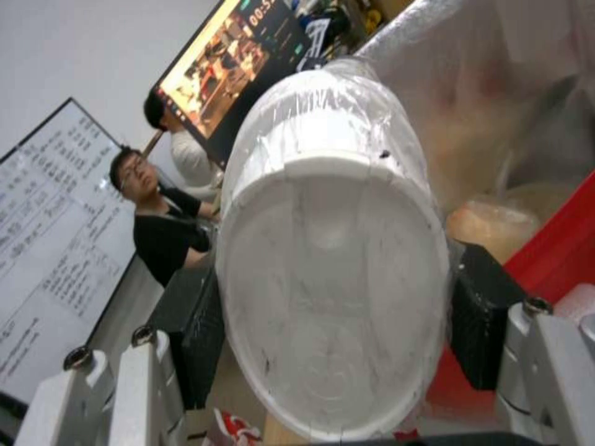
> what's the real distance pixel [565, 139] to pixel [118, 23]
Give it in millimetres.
Somewhere around 3232 millimetres.
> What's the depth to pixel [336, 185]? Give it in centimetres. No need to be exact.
It's roughly 9 centimetres from the lens.
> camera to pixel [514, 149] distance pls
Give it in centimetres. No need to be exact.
33 centimetres from the camera.
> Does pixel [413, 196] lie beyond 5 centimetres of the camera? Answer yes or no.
yes
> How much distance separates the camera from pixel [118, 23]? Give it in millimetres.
2636 millimetres or so.
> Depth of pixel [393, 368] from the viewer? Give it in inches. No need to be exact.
Approximately 4 inches.
